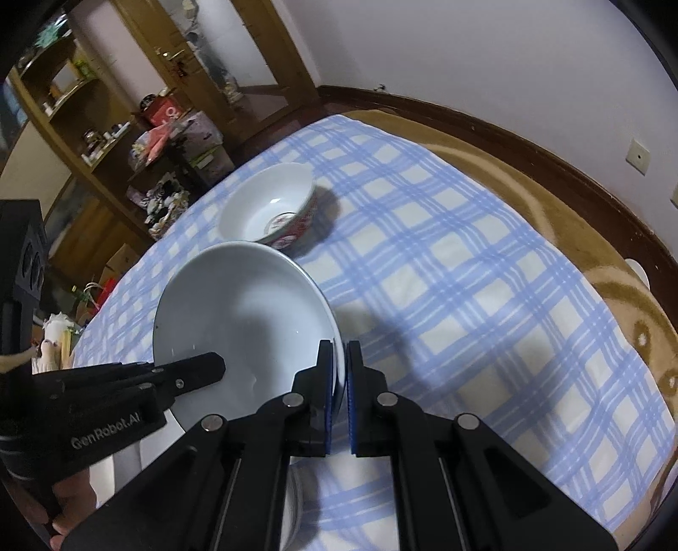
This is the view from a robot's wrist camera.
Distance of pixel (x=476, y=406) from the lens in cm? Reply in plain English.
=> From the lens, pixel (x=476, y=406) is about 13.8 centimeters away.
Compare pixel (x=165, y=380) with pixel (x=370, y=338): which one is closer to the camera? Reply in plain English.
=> Looking at pixel (x=165, y=380) and pixel (x=370, y=338), the camera sits closer to pixel (x=165, y=380).
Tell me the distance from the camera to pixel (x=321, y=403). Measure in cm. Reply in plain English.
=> From the viewpoint of this photo, pixel (x=321, y=403) is 7.7 centimeters away.
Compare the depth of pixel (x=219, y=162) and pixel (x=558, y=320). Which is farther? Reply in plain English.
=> As for pixel (x=219, y=162) and pixel (x=558, y=320), the farther away is pixel (x=219, y=162).
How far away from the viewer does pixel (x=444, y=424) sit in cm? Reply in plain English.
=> The scene depth at pixel (x=444, y=424) is 6.7 centimeters.
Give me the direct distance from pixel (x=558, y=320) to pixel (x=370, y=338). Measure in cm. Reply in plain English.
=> The straight-line distance between pixel (x=558, y=320) and pixel (x=370, y=338) is 15.3 centimeters.
